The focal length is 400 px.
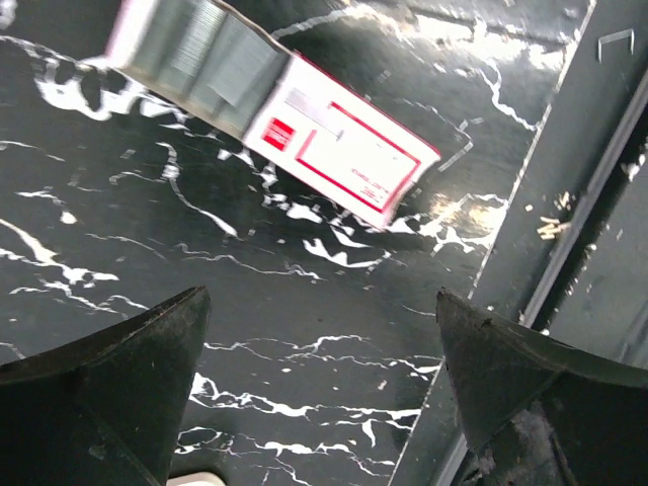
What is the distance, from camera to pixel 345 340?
20.8cm

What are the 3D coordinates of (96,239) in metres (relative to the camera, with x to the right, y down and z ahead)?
(-0.110, -0.003, 0.188)

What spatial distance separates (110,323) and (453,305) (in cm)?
17.7

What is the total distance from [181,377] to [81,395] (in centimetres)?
5.1

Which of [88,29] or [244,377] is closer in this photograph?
[88,29]

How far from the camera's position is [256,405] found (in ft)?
0.76

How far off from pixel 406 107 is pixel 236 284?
113 mm

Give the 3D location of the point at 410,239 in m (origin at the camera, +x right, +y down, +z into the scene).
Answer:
(0.039, -0.003, 0.182)

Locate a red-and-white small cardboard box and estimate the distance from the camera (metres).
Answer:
[339, 152], 0.154 metres

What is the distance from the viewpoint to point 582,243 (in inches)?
7.13

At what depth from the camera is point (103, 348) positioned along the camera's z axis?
0.09 m

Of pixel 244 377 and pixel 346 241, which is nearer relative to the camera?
pixel 346 241

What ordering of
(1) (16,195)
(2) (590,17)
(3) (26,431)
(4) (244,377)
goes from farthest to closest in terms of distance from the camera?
1. (4) (244,377)
2. (1) (16,195)
3. (2) (590,17)
4. (3) (26,431)

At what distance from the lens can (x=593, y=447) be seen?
63 mm

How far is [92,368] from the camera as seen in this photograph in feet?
0.25

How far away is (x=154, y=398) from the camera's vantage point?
104 millimetres

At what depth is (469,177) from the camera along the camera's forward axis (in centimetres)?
16.9

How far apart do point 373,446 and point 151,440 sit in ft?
0.57
